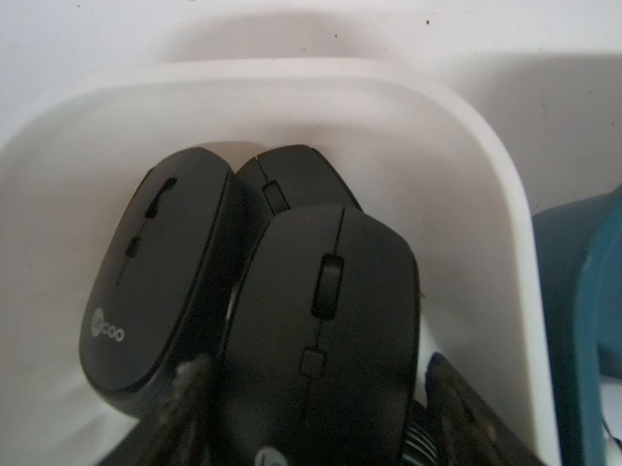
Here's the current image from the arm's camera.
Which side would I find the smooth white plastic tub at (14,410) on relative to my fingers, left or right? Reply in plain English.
To bring the tool in line with the smooth white plastic tub at (14,410), nudge it left.
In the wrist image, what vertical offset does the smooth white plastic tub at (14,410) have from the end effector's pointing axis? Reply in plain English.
In the wrist camera image, the vertical offset of the smooth white plastic tub at (14,410) from the gripper's pointing line is 1.1 centimetres down.
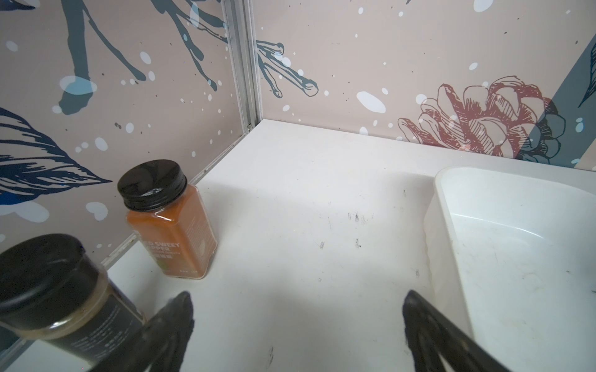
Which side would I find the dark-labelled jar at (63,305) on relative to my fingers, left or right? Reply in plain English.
To bring the tool in line with the dark-labelled jar at (63,305), nudge it left.
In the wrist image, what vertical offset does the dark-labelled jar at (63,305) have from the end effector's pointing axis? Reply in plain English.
In the wrist camera image, the vertical offset of the dark-labelled jar at (63,305) from the gripper's pointing line is 1.4 centimetres down.
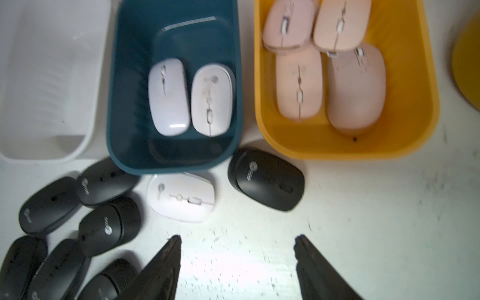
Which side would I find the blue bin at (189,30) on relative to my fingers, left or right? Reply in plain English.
To bring the tool in line with the blue bin at (189,30), nudge it left.
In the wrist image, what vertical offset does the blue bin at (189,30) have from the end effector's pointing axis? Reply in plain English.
In the wrist camera image, the vertical offset of the blue bin at (189,30) from the gripper's pointing line is 12.6 centimetres up.
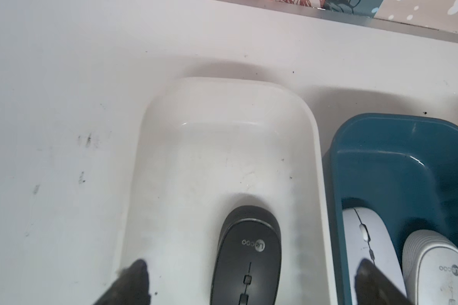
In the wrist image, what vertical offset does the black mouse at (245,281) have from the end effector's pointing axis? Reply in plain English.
In the wrist camera image, the vertical offset of the black mouse at (245,281) from the gripper's pointing line is 12.3 centimetres down.
